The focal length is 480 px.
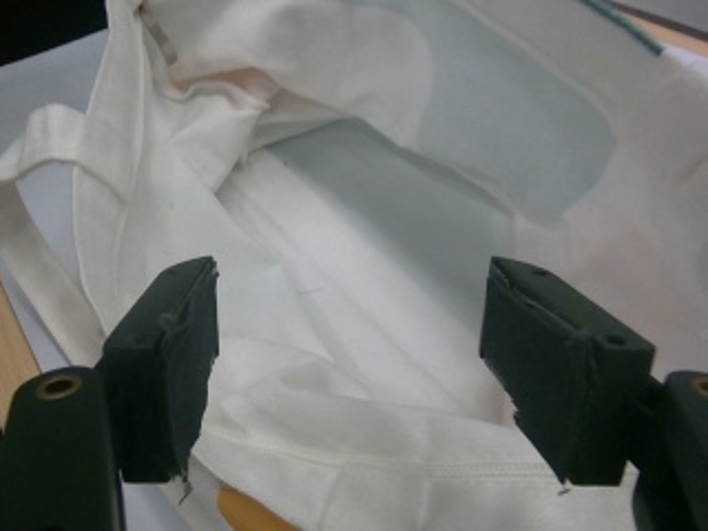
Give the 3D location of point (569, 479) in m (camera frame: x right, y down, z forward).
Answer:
(0.034, 0.034, 0.080)

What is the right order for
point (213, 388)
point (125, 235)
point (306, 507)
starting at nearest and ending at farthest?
1. point (306, 507)
2. point (213, 388)
3. point (125, 235)

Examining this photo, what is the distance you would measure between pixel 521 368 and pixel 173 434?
0.205ft

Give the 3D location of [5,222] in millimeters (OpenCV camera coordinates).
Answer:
(-180, -22, 232)

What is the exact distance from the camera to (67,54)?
1.382 ft

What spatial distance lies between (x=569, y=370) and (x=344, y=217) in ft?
0.73

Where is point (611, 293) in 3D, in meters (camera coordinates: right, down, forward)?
(0.101, 0.011, 0.199)

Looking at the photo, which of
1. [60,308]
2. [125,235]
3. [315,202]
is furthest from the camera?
[315,202]

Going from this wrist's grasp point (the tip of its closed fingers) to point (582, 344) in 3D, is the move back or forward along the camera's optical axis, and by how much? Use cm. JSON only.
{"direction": "back", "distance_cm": 3.7}

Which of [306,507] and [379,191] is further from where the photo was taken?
[379,191]

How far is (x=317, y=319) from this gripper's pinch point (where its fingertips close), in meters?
0.14

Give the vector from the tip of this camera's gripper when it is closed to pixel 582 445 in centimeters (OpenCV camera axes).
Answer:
(3.7, 2.1, -3.6)

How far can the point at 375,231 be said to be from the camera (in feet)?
0.95

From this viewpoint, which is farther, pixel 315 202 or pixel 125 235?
pixel 315 202

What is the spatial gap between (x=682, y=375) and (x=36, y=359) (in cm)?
28.8

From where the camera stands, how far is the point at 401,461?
0.14 m

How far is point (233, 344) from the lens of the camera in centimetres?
19.2

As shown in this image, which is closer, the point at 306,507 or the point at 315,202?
the point at 306,507

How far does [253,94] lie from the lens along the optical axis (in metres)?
0.28

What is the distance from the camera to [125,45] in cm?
21.4

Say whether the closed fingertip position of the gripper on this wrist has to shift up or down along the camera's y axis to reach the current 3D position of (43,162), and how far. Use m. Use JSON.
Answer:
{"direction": "up", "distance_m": 0.045}

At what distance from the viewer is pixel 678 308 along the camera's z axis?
0.562 feet

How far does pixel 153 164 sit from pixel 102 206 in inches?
2.66

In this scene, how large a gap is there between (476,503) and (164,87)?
283mm

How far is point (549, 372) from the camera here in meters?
0.08

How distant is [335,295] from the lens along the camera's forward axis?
26.0 cm

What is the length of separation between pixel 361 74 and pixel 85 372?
24.1 centimetres
